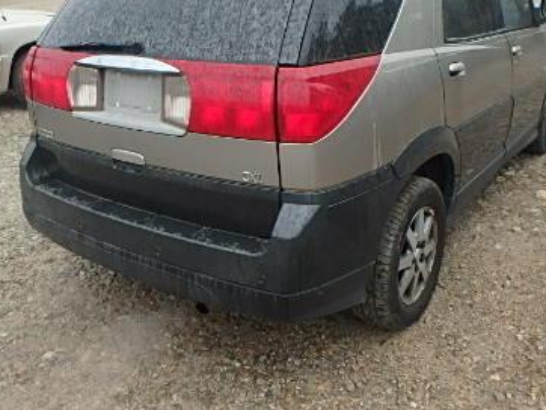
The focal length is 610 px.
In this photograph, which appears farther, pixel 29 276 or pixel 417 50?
pixel 29 276

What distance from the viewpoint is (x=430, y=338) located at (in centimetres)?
284

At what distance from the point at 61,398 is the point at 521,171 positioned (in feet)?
12.0

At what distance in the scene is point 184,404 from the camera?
2.48 metres

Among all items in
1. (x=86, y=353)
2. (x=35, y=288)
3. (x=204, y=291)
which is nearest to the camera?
(x=204, y=291)

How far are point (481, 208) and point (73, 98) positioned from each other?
9.00 feet

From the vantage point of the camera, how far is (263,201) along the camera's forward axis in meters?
2.18

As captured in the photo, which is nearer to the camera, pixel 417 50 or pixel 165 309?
pixel 417 50

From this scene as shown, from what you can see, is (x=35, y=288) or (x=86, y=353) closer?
(x=86, y=353)

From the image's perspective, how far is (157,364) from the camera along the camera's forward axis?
2.70 metres

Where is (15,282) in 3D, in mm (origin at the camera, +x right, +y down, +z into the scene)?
(-1403, 419, 3358)

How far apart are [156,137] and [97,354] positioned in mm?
1080

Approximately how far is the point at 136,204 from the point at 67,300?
929 millimetres

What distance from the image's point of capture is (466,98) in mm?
3016

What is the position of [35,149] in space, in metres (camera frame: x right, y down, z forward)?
(-1.16, -0.27, 2.95)

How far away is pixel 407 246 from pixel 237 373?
0.91 meters

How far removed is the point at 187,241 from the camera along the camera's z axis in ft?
7.58

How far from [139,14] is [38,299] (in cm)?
162

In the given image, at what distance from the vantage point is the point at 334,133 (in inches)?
82.8

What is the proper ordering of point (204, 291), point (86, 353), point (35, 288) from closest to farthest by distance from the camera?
point (204, 291) → point (86, 353) → point (35, 288)

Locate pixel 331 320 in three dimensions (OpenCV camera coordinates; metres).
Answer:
(0.28, 0.54, 2.96)

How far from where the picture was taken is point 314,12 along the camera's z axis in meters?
2.10

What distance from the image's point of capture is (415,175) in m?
2.77
